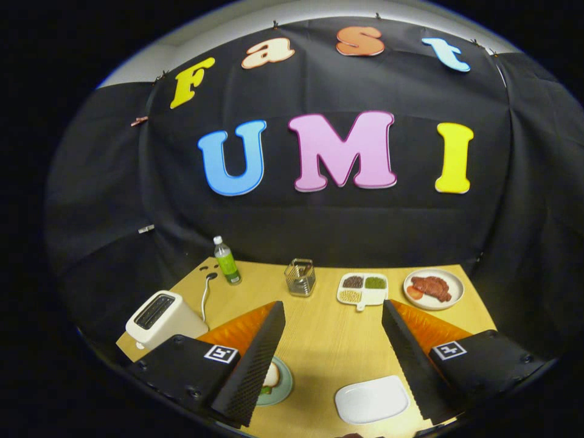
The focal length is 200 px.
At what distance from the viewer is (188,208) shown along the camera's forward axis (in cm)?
92.5

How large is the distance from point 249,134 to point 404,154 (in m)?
0.57

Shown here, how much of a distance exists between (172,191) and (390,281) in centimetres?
110.9

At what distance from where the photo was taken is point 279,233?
808 mm

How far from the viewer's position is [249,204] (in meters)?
0.80

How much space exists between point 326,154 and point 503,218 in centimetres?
78.9

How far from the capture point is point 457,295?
381mm

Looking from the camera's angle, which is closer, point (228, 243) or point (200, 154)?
point (200, 154)

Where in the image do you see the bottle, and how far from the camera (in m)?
[226,260], 0.680 m

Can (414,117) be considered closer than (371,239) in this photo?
Yes

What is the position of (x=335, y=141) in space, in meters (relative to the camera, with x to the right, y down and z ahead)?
(0.133, -0.300, 0.613)

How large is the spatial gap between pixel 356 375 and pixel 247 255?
0.73 metres

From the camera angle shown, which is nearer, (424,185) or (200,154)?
(424,185)

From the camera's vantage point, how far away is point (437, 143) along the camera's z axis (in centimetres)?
50.1

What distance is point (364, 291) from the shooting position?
531 mm

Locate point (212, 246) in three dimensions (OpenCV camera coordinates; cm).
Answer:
(-42.1, 15.6, 97.1)

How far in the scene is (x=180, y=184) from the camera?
35.04 inches

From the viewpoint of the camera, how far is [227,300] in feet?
2.04
